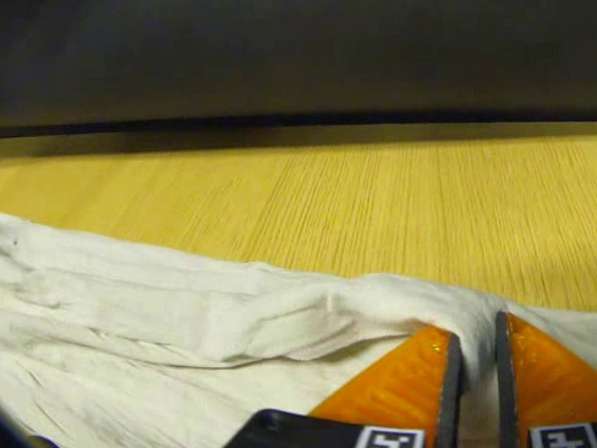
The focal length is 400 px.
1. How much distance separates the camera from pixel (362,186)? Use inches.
Approximately 10.1 inches.
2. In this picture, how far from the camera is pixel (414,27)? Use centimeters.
Approximately 20.1 centimeters.
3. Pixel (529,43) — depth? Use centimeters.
Approximately 18.7 centimeters.
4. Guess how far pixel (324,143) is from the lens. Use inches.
Approximately 11.7 inches.
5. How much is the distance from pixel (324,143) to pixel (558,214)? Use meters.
Approximately 0.182 meters.
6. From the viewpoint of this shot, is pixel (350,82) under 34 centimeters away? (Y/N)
Y.
